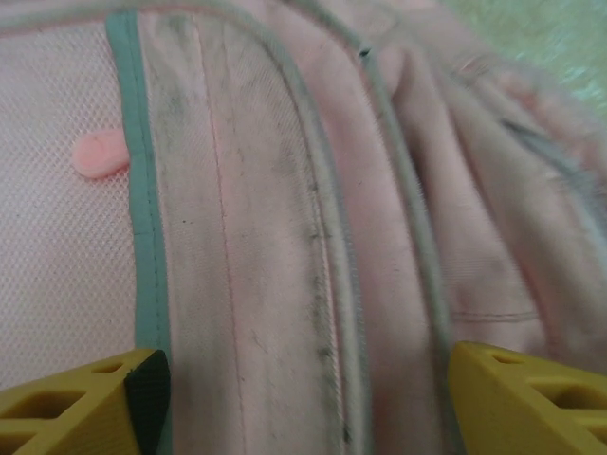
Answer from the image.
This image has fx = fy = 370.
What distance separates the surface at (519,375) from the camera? 7.1 centimeters.
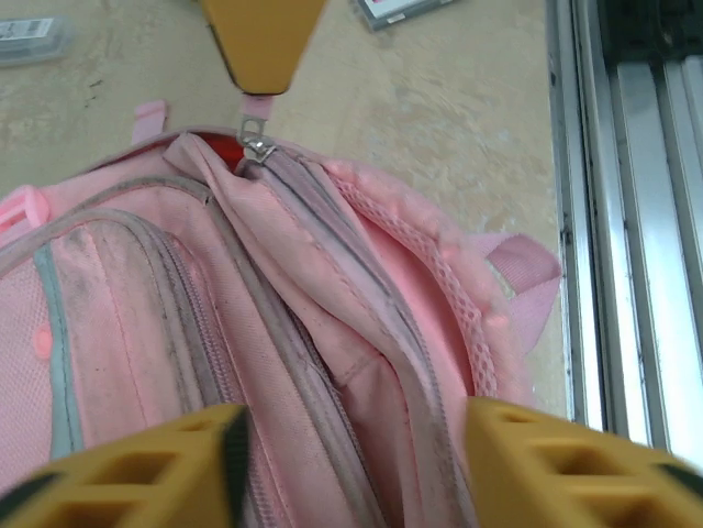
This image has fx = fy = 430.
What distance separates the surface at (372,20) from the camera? 35.0 centimeters.
